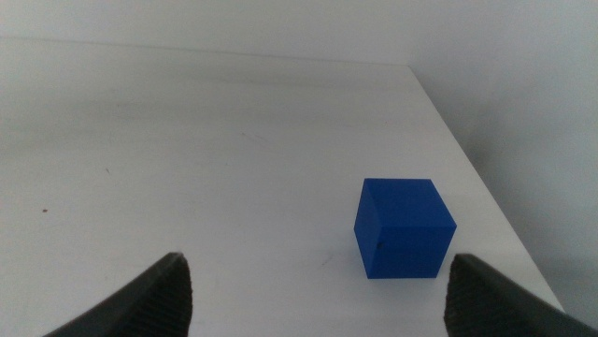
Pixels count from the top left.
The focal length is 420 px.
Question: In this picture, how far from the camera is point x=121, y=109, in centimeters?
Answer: About 45.9 centimeters.

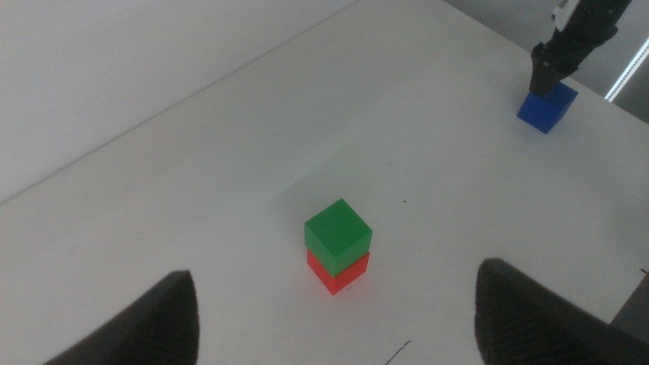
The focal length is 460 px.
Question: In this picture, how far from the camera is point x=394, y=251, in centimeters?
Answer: About 56.6 centimeters.

